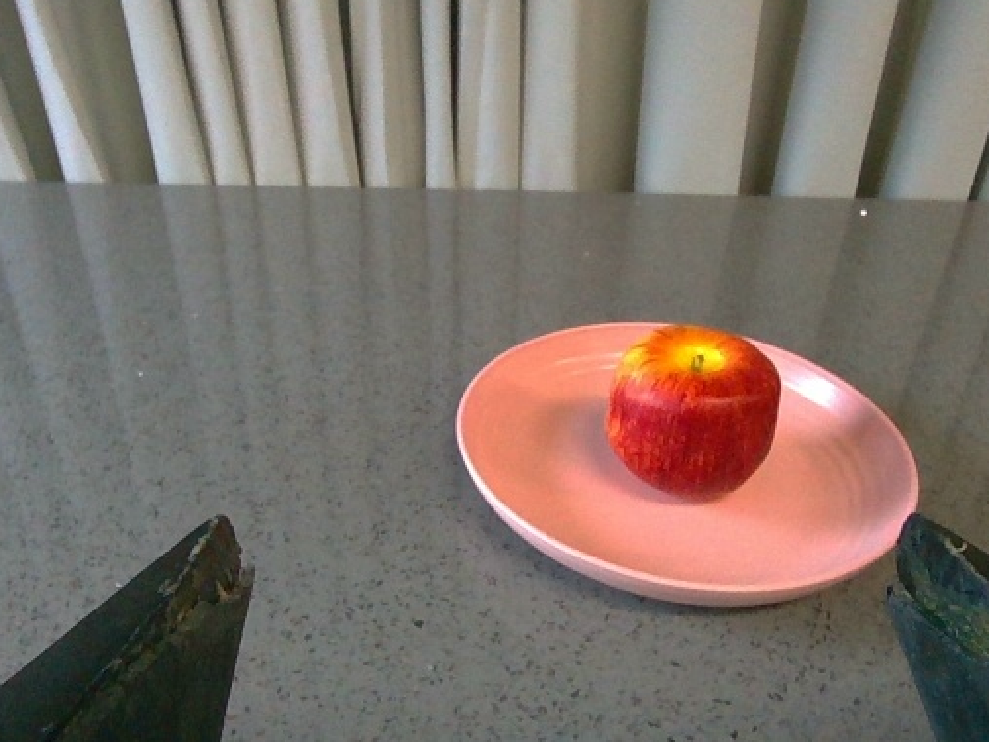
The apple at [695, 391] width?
67 millimetres

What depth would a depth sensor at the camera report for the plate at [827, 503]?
335 millimetres

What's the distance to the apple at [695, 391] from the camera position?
304 millimetres

